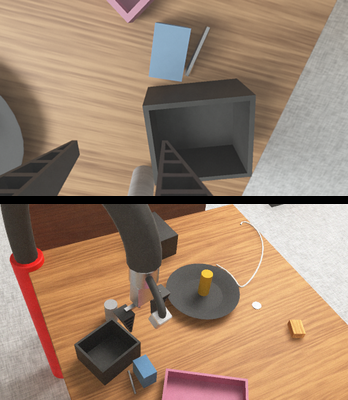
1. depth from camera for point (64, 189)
The image puts point (64, 189) at a depth of 31.2cm.
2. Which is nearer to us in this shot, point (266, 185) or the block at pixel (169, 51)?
In the comparison between point (266, 185) and the block at pixel (169, 51), the closer to the camera is the block at pixel (169, 51).
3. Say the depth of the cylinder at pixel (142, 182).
The distance between the lens and the cylinder at pixel (142, 182) is 26.9cm.
